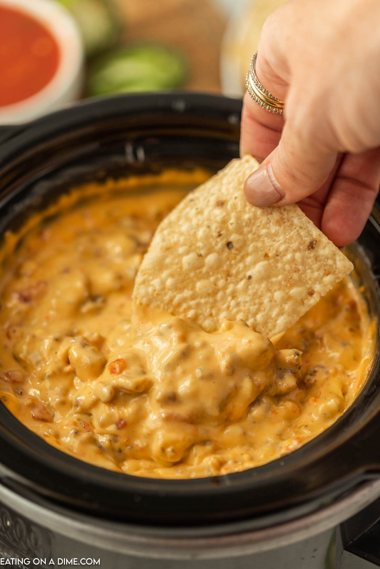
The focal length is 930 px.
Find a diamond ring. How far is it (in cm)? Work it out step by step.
Pixel: (261, 91)
Edges: (250, 59), (277, 113)
Apparent size = √((277 - 250)² + (113 - 59)²) = 60 px
Physical size ≈ 2.0 cm
Distance from the camera = focal length × physical size / apparent size = 930 × 2.0 / 60 = 31.0 cm
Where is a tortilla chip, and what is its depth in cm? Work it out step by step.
Pixel: (237, 258)
Edges: (147, 253), (352, 267)
Apparent size = √((352 - 147)² + (267 - 253)²) = 205 px
Physical size ≈ 6.7 cm
Distance from the camera = focal length × physical size / apparent size = 930 × 6.7 / 205 = 30.4 cm
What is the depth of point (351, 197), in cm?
31.4
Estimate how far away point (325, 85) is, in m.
0.246
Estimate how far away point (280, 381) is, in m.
0.290
